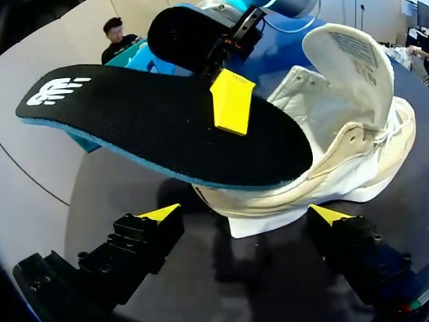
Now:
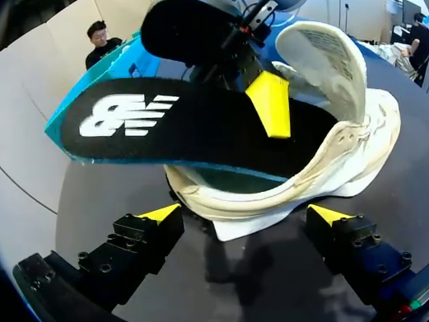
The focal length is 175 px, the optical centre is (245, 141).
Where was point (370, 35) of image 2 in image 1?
[385, 36]
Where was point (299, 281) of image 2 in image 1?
[305, 281]
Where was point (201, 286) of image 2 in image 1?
[209, 281]
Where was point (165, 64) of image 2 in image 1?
hidden
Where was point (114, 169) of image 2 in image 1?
[128, 163]
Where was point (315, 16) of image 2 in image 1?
[333, 17]
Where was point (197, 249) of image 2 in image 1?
[208, 244]
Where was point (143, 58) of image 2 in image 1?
hidden
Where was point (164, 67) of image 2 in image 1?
hidden
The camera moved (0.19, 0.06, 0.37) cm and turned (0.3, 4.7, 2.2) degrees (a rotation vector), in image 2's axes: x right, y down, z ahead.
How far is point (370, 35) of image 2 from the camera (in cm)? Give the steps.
Same point in image 1: (385, 36)
Lens distortion: too large to triangulate
Depth by eye: about 177.0 cm
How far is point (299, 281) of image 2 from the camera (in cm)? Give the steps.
Same point in image 1: (305, 281)
Lens distortion: too large to triangulate
Depth by eye: about 12.4 cm
